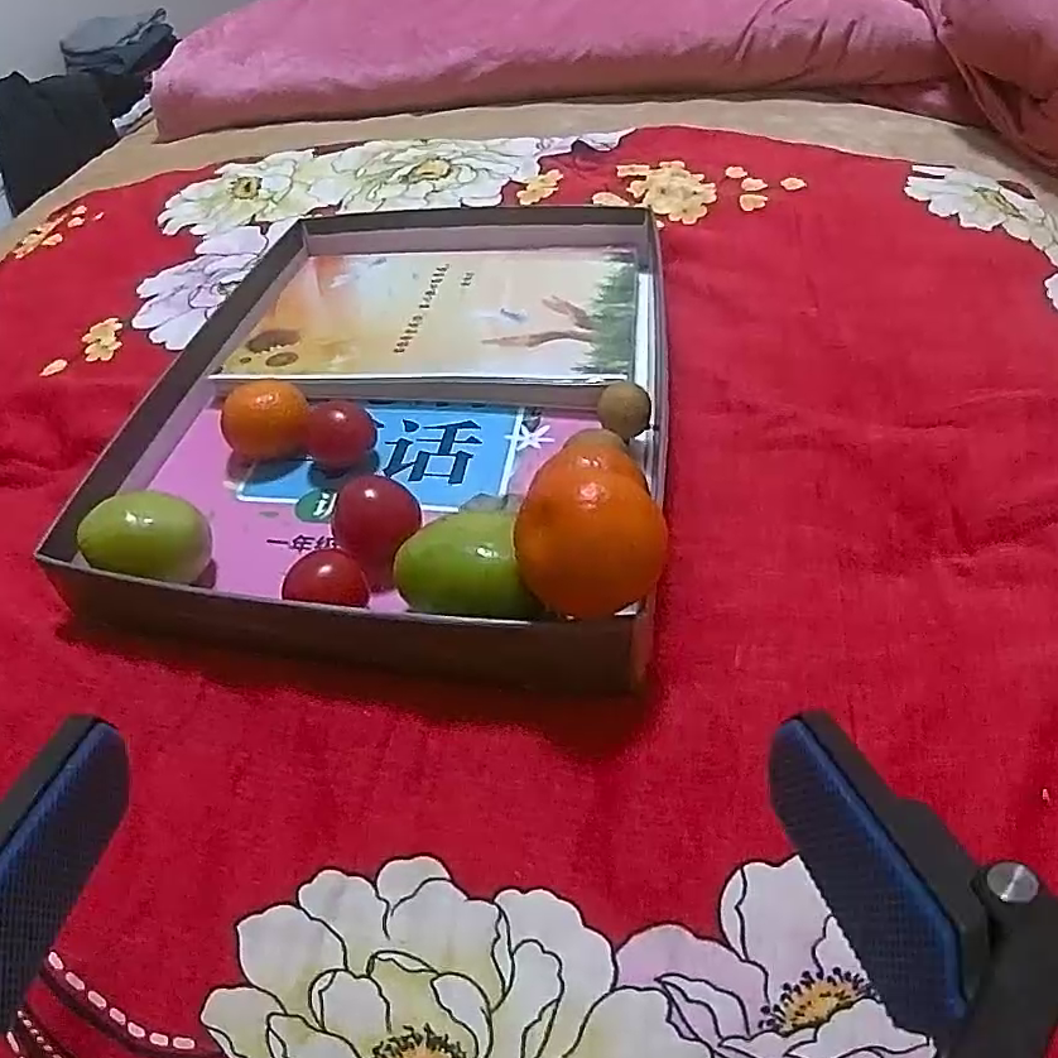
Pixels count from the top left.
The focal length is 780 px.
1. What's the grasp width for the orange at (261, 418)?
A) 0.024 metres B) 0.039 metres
B)
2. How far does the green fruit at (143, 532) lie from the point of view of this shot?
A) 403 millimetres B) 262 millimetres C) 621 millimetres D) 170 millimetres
B)
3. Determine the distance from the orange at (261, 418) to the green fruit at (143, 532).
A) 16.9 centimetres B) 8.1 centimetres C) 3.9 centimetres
B)
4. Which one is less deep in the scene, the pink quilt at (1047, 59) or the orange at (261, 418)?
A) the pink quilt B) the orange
B)
